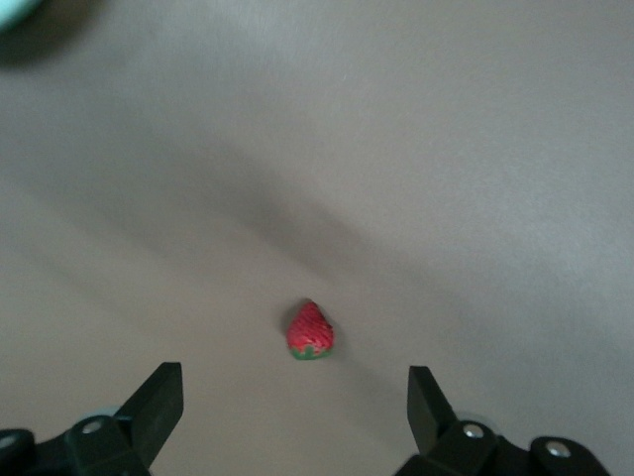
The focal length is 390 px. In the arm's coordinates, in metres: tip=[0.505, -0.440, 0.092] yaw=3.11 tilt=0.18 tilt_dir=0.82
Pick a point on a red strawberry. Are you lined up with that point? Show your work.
Red strawberry: pixel (309, 334)
Where the gripper would land: (321, 303)
Offset right in the image ≈ -0.006 m
Offset up in the image ≈ -0.013 m
Image right, in the arm's axes = (cos(yaw), sin(yaw)) = (cos(3.11), sin(3.11)) = (-1.000, 0.032)
Image up, in the arm's axes = (-sin(yaw), cos(yaw)) = (-0.032, -1.000)
Move = offset right · image right + offset up · image up = -0.006 · (-1.000, 0.032) + (-0.013) · (-0.032, -1.000) = (0.006, 0.013) m
Goal = tip + move = (0.505, -0.440) + (0.006, 0.013) = (0.511, -0.427) m
Distance to move = √(0.006² + 0.013²) = 0.014 m
Lined up (within 0.02 m)? 0.014 < 0.02, so yes
